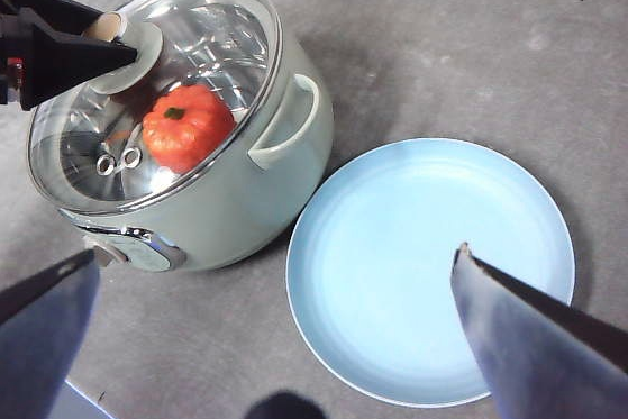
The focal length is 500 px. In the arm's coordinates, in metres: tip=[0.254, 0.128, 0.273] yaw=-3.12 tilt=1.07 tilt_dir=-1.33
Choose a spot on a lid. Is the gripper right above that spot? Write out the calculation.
Lid: at (157, 88)
Going straight down, the gripper lands: below the picture
Error right in the picture ≈ -0.192 m
Error up in the picture ≈ 0.301 m
Picture right, in the arm's axes = (cos(yaw), sin(yaw)) = (cos(-3.12), sin(-3.12)) = (-1.000, -0.022)
Picture up, in the arm's axes = (-sin(yaw), cos(yaw)) = (0.022, -1.000)
Move = error right × picture right + error up × picture up = -0.192 × (-1.000, -0.022) + 0.301 × (0.022, -1.000) = (0.199, -0.297) m
Goal = tip + move = (0.254, 0.128) + (0.199, -0.297) = (0.453, -0.169) m
Length of the move = √(0.199² + (-0.297)²) = 0.358 m
Lined up (within 0.02 m)? 0.358 ≥ 0.02, so no
